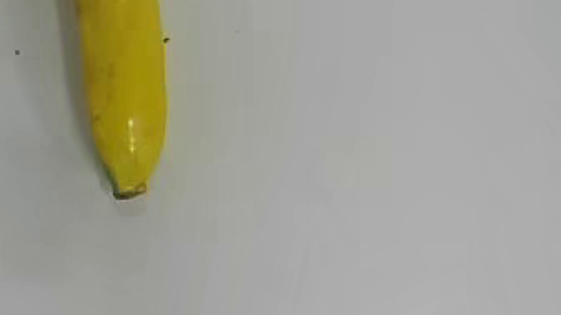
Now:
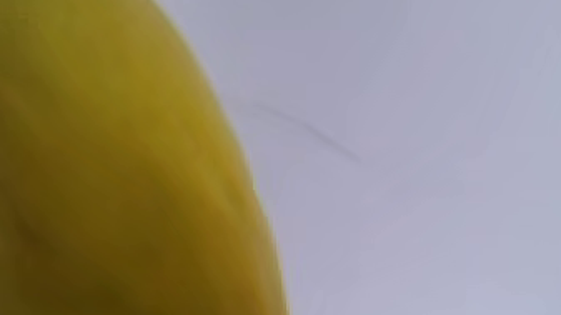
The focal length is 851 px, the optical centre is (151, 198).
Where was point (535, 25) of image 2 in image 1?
out of view
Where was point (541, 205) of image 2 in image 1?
out of view
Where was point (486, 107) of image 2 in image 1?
out of view
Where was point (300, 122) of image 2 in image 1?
out of view
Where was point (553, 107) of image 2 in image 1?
out of view
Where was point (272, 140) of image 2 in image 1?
out of view
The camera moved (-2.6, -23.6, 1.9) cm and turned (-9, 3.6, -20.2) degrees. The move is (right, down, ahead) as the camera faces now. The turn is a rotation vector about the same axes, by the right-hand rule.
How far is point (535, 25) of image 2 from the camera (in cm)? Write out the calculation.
Match in image 1: out of view, so can't triangulate
Estimated depth ≈ 33.3 cm
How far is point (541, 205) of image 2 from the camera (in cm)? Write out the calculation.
Match in image 1: out of view, so can't triangulate
Estimated depth ≈ 33.6 cm
